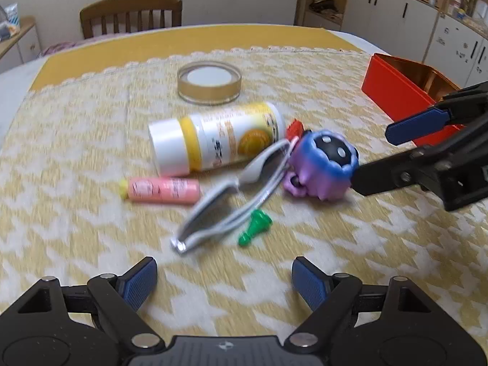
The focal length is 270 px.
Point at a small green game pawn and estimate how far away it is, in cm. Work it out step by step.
Pixel: (260, 222)
Edges: (247, 245), (264, 213)
Apparent span = √((264 − 247)² + (245 − 213)²) = 36 px
Actual span ≈ 2.5 cm
Distance = focal length × actual span ÷ apparent span = 270 × 2.5 ÷ 36 = 18.8 cm
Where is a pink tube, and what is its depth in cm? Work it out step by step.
Pixel: (142, 190)
Edges: (159, 202), (160, 178)
Apparent span = √((160 − 159)² + (202 − 178)²) = 24 px
Actual span ≈ 1.8 cm
Distance = focal length × actual span ÷ apparent span = 270 × 1.8 ÷ 24 = 20.2 cm
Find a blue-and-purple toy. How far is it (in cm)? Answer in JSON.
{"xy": [324, 161], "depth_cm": 17.5}
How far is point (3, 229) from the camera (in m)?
0.170
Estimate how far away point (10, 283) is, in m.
0.143
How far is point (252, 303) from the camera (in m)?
0.153
